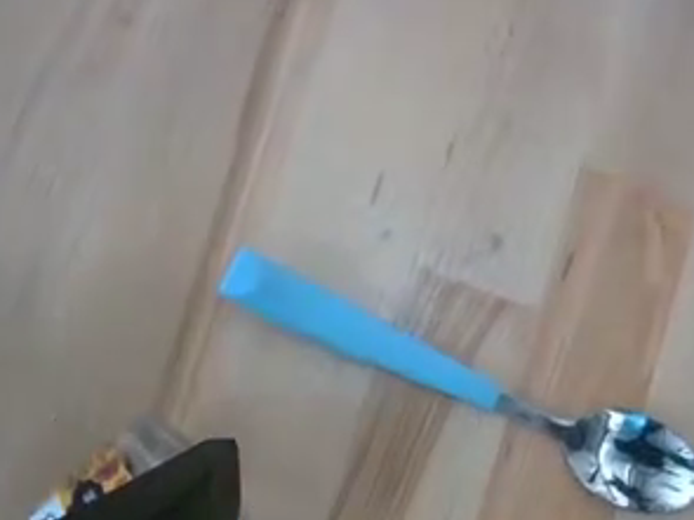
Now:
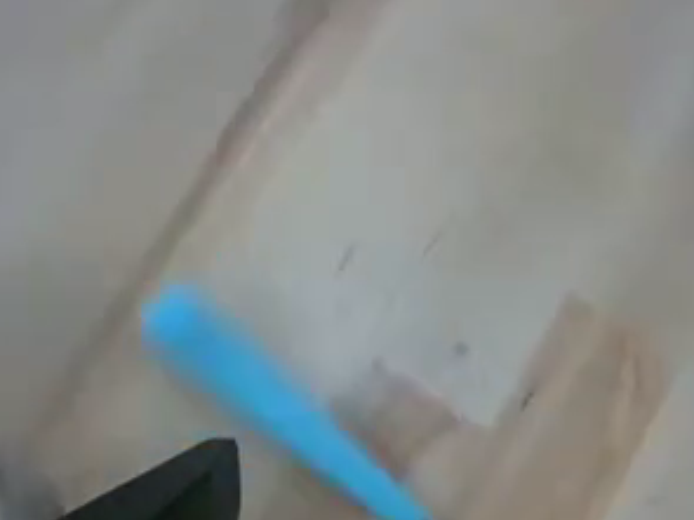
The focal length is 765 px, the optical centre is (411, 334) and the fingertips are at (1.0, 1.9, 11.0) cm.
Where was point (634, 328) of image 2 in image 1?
[649, 181]
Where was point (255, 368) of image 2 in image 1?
[324, 302]
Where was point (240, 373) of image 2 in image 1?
[311, 310]
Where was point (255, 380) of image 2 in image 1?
[324, 313]
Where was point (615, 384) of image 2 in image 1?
[643, 234]
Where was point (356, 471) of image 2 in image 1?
[432, 367]
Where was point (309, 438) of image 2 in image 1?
[384, 350]
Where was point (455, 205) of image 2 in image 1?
[461, 113]
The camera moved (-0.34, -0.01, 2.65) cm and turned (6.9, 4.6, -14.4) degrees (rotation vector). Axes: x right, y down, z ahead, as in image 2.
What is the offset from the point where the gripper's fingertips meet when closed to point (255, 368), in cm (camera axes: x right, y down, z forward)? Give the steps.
Same point in image 1: (324, 302)
Lens distortion: small
Corrected for the turn = (324, 302) rotated by (-6.9, -4.6, 14.4) degrees = (261, 365)
Disparity in x = 261 - 255 = 6 px, too small to triangulate
Depth by eye ≈ 18.7 cm
Right of the camera = (x - centre x) · depth / focal length = (255 - 411) · 18.7 / 765 = -3.8 cm
Down from the camera = (y - centre y) · depth / focal length = (368 - 334) · 18.7 / 765 = 0.8 cm
From the fingertips = (right, down, depth) - fingertips = (-3.8, 0.8, 18.7) - (1.0, 1.9, 11.0) = (-4.8, -1.1, 7.7) cm
Between the fingers? no
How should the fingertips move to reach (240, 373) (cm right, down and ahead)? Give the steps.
Same point in image 1: (311, 310)
Lens distortion: small
Corrected for the turn = (311, 310) rotated by (-6.9, -4.6, 14.4) degrees = (246, 369)
Disparity in x = 246 - 240 = 6 px, too small to triangulate
Depth by eye ≈ 18.4 cm
Right of the camera = (x - centre x) · depth / focal length = (240 - 411) · 18.4 / 765 = -4.1 cm
Down from the camera = (y - centre y) · depth / focal length = (373 - 334) · 18.4 / 765 = 0.9 cm
From the fingertips = (right, down, depth) - fingertips = (-4.1, 0.9, 18.4) - (1.0, 1.9, 11.0) = (-5.1, -1.0, 7.4) cm
Between the fingers? no
